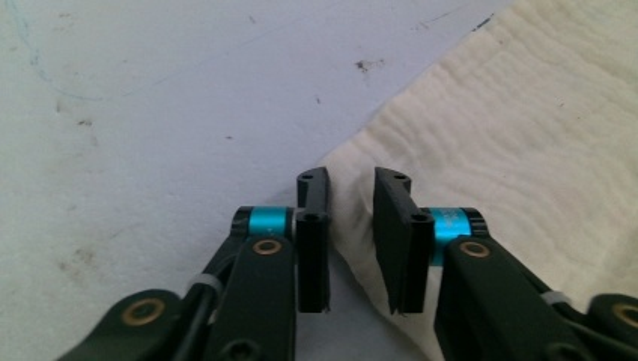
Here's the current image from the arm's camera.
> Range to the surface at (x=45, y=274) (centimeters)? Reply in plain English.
From the viewpoint of this photo, the surface at (x=45, y=274) is 10.3 cm away.
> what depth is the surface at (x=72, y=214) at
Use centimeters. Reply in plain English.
In this image, the depth of the surface at (x=72, y=214) is roughly 11.2 cm.
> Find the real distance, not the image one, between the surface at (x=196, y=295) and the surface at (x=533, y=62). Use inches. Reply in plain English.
The straight-line distance between the surface at (x=196, y=295) and the surface at (x=533, y=62) is 6.6 in.
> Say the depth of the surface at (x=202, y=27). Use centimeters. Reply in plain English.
The depth of the surface at (x=202, y=27) is 15.2 cm.
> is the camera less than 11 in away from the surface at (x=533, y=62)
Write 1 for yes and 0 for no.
1
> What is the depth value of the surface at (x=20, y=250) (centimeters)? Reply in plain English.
The surface at (x=20, y=250) is at a depth of 10.6 cm.
